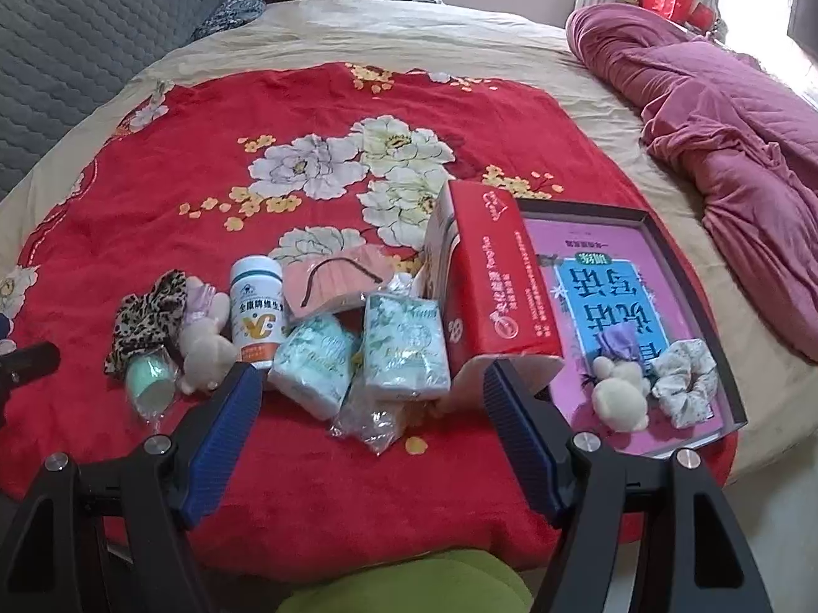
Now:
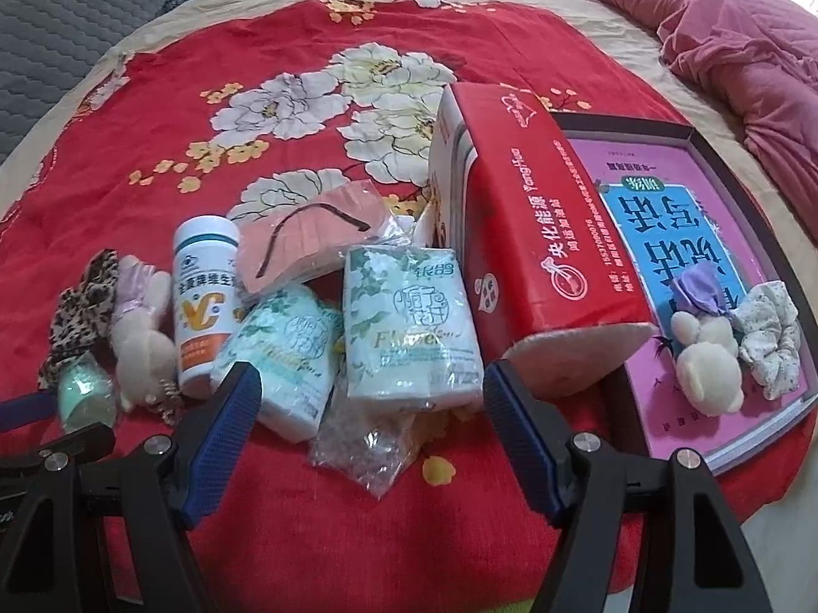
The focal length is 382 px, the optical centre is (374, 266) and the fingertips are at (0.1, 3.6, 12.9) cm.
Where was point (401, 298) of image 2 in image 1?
[402, 329]
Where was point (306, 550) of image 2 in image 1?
[322, 496]
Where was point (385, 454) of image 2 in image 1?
[384, 426]
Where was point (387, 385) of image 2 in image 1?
[391, 379]
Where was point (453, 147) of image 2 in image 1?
[444, 230]
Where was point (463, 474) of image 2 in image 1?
[432, 449]
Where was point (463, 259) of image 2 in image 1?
[443, 307]
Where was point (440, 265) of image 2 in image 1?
[428, 310]
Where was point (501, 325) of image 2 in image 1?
[461, 350]
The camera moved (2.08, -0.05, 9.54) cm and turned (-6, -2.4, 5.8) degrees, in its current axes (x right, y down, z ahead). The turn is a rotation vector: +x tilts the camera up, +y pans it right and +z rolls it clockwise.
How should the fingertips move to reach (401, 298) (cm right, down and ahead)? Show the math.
Match in image 1: (402, 329)
Lens distortion: too large to triangulate
Depth ≈ 16.1 cm
Right of the camera = (x - centre x) * depth / focal length = (401 - 374) * 16.1 / 382 = 1.1 cm
Down from the camera = (y - centre y) * depth / focal length = (298 - 266) * 16.1 / 382 = 1.3 cm
From the fingertips = (right, down, depth) - fingertips = (1.1, 1.3, 16.1) - (0.1, 3.6, 12.9) = (1.0, -2.3, 3.2) cm
If I closed now, would that point be between the fingertips? no
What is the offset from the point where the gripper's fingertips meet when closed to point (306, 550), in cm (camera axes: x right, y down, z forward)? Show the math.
Match in image 1: (322, 496)
Lens distortion: too large to triangulate
Depth ≈ 13.8 cm
Right of the camera ≈ -3.1 cm
Down from the camera ≈ 13.1 cm
From the fingertips = (right, down, depth) - fingertips = (-3.1, 13.1, 13.8) - (0.1, 3.6, 12.9) = (-3.2, 9.5, 0.9) cm
If I closed now, would that point be between the fingertips? no
